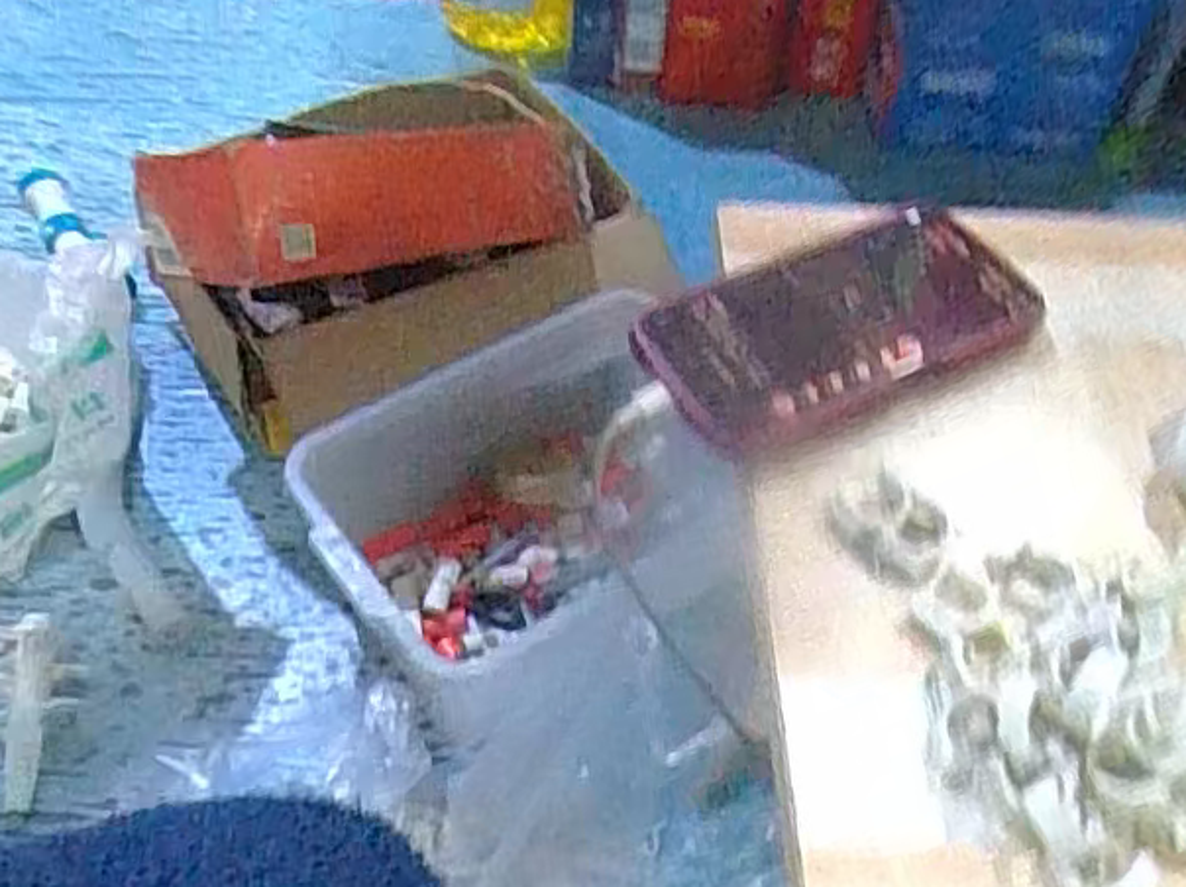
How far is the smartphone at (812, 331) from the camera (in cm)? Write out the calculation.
Edges: (672, 399), (1009, 263)
Real size parallel to the image plane: about 14.6 cm
Size in pixels = sqrt((1009 - 672)^2 + (399 - 263)^2) = 363 px
Focal length: about 1110 px
Distance from the camera = focal length * real size / size in pixels = 1110 * 14.6 / 363 = 44.6 cm
